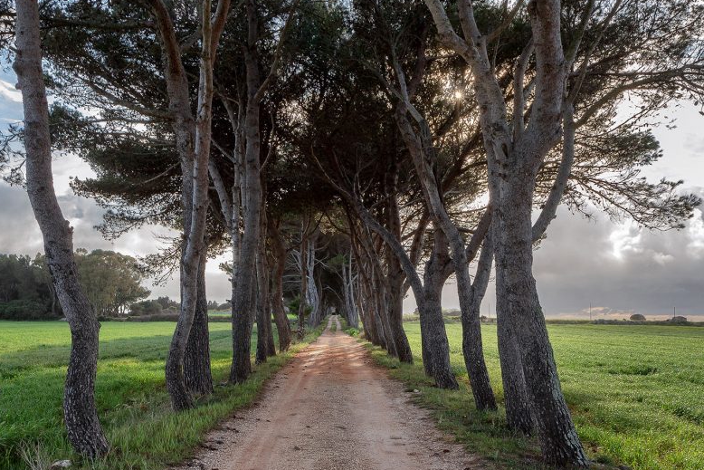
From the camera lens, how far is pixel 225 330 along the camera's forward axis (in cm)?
5438

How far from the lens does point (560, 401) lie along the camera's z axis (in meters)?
5.80

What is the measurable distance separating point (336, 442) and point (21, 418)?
20.2 ft

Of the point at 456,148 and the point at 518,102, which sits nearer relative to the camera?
the point at 518,102

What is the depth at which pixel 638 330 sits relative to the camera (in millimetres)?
56984

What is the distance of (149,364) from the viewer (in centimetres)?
1928

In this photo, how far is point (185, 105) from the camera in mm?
9378

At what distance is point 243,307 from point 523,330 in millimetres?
8212

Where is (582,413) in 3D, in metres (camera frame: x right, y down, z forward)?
(5.13, 3.98, 10.88)

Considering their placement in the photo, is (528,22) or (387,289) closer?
(528,22)

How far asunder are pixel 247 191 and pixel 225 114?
13.9 feet

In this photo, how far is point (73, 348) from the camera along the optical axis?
6253 mm

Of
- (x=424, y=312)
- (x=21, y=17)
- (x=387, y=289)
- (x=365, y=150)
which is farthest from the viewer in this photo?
(x=387, y=289)

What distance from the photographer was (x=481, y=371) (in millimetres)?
9470

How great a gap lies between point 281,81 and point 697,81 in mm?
10583

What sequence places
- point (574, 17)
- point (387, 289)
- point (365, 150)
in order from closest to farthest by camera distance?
point (574, 17) → point (365, 150) → point (387, 289)

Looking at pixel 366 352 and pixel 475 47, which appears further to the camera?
pixel 366 352

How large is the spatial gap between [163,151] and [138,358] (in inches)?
452

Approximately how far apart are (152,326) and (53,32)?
62622 millimetres

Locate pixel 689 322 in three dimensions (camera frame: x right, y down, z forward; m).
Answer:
(48.22, 12.56, 70.14)

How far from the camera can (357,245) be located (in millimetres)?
24240

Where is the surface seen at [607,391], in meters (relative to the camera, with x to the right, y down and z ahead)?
(7.14, 4.38, 13.67)

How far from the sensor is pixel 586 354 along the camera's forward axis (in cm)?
2559
